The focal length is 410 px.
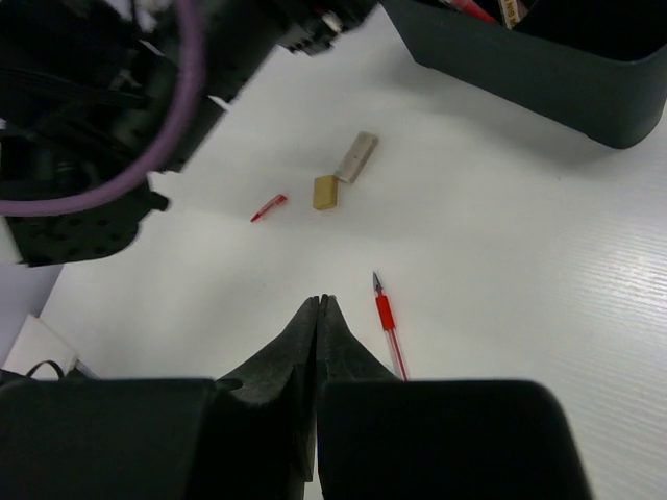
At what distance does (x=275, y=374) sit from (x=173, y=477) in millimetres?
52

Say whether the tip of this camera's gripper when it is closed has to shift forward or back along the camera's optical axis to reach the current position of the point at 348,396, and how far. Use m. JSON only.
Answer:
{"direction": "back", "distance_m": 0.115}

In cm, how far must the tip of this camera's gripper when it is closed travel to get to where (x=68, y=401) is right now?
11.7

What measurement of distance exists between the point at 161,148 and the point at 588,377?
0.958 feet

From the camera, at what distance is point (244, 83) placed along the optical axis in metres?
0.227

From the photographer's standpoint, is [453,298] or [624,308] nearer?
[624,308]

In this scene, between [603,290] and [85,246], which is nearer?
[85,246]

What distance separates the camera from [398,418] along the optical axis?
0.108 ft

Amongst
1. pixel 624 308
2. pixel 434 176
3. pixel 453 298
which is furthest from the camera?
pixel 434 176

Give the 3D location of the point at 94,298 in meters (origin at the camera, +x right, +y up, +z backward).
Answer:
(-0.345, -0.065, -0.584)

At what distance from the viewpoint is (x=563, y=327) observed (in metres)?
0.281

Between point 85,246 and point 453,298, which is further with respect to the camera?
point 453,298

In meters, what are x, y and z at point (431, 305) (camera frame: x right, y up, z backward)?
(0.078, -0.043, -0.333)

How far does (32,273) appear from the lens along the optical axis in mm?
650

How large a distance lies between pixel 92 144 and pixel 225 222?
28.7cm

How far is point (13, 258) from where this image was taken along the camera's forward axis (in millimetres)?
220

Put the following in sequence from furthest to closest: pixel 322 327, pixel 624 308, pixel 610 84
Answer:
pixel 624 308, pixel 610 84, pixel 322 327

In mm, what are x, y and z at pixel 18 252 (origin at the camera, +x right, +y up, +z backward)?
(-171, 0, -220)

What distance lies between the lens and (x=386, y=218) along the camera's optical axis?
0.381m

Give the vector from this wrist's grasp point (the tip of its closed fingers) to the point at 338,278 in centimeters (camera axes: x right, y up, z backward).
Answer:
(0.8, -0.5, -23.6)

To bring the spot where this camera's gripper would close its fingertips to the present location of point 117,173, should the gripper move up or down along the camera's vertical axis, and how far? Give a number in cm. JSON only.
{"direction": "up", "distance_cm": 6.1}

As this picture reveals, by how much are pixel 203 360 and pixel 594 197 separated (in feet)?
1.285

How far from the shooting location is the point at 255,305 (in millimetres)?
426

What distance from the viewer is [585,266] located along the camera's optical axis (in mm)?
286

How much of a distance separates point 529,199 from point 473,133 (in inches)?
3.23

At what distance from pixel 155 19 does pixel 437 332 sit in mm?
274

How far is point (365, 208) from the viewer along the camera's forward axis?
396 millimetres
